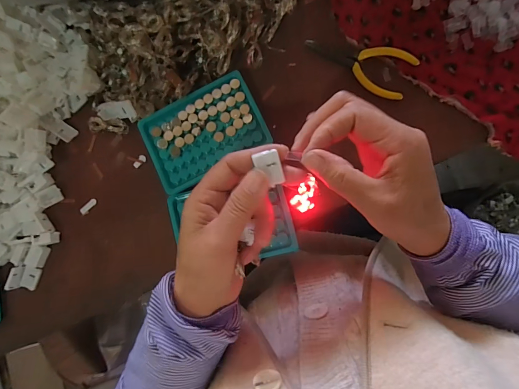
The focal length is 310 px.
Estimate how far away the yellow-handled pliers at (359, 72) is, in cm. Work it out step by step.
Edges: (309, 48), (401, 93)
Physical size parallel to the image plane ≈ 11.4 cm
Apparent size = √((401 − 309)² + (93 − 48)²) = 102 px
Depth = focal length × physical size / apparent size = 310 × 11.4 / 102 = 34.6 cm
